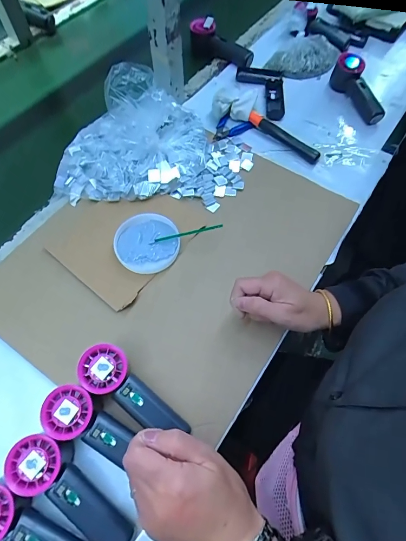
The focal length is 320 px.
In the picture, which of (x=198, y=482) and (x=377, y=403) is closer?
(x=377, y=403)

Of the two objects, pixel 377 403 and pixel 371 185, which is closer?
pixel 377 403

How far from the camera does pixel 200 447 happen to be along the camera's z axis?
0.975 feet

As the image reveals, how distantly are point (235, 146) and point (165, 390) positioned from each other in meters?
0.448

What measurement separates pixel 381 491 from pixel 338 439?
5.2 centimetres

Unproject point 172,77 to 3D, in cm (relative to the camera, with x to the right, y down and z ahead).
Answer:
(-5.6, -36.0, 60.1)

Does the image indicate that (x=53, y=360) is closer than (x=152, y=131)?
Yes

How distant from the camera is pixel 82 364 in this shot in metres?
0.390

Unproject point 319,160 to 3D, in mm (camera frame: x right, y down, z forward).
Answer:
(213, -201, 592)

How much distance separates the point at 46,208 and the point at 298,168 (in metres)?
0.450

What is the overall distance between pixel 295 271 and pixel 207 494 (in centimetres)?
58.2

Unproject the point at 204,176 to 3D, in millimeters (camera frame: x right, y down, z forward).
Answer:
(3, -168, 576)

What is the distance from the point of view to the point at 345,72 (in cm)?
63.0

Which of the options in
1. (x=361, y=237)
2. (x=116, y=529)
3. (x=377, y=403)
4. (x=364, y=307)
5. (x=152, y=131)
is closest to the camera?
(x=377, y=403)

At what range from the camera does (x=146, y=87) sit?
20.13 inches

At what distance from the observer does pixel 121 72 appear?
49.4 centimetres

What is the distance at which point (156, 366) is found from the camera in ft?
1.474

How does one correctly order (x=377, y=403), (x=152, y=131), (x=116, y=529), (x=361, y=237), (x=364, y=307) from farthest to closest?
(x=361, y=237)
(x=152, y=131)
(x=364, y=307)
(x=116, y=529)
(x=377, y=403)

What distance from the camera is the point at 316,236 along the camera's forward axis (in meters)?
0.695

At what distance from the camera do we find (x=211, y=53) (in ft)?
2.621

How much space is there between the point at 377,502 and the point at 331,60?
2.509 feet

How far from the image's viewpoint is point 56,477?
0.356m

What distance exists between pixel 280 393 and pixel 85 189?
0.527m
